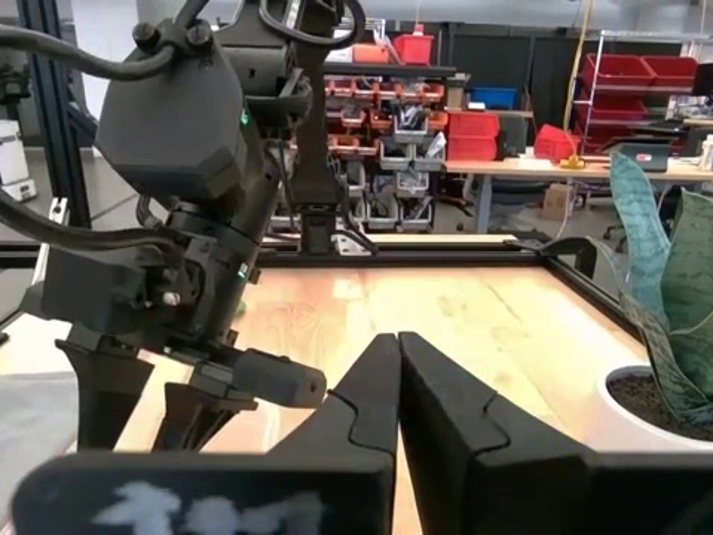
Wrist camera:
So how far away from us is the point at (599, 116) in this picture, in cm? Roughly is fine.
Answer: approximately 359 centimetres
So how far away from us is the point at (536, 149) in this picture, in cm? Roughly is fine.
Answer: approximately 261 centimetres
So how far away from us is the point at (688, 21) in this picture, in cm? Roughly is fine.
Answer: approximately 415 centimetres
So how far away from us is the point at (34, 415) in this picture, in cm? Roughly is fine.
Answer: approximately 35 centimetres
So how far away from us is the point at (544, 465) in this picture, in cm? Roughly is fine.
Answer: approximately 4 centimetres
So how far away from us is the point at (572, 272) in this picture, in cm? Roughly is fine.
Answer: approximately 69 centimetres
